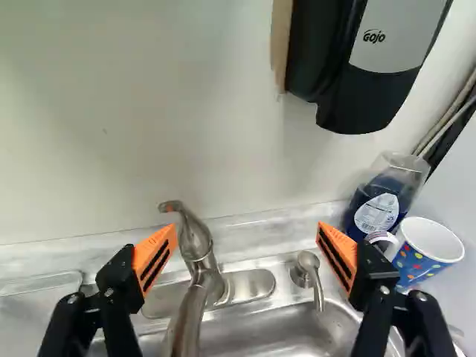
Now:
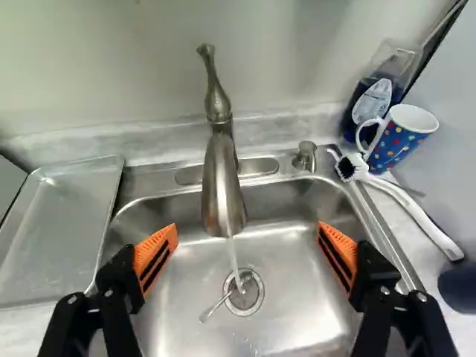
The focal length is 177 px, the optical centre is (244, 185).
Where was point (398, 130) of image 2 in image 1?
[418, 256]
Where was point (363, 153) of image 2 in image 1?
hidden
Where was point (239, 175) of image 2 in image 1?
[228, 302]
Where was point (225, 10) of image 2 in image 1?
[206, 135]
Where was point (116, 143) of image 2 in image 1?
[74, 259]
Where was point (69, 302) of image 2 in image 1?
on the gripper
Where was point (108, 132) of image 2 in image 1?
[66, 248]
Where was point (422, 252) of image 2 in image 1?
out of view
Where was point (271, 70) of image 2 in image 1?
[259, 180]
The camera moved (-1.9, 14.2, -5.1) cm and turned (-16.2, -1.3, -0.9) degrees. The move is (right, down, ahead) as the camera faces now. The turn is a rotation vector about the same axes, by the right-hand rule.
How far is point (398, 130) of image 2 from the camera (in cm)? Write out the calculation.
In image 1: (418, 256)
Lens distortion: small
With the camera's turn undone = (418, 256) rotated by (16.2, 1.3, 0.9) degrees = (413, 206)
Shift in y = 206 - 130 = 76 px
Pixels from centre = 206 - 185 = 21 px
Depth = (focal length * move down - pixels from centre * move ahead) / shift = (177 * 14.2 - 21 * (-5.1)) / 76 = (2513.4 - (-107.1)) / 76 = 2620.5 / 76 = 34.5 cm
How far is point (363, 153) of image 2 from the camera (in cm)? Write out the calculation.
In image 1: hidden, so can't triangulate
Depth ≈ 43.4 cm
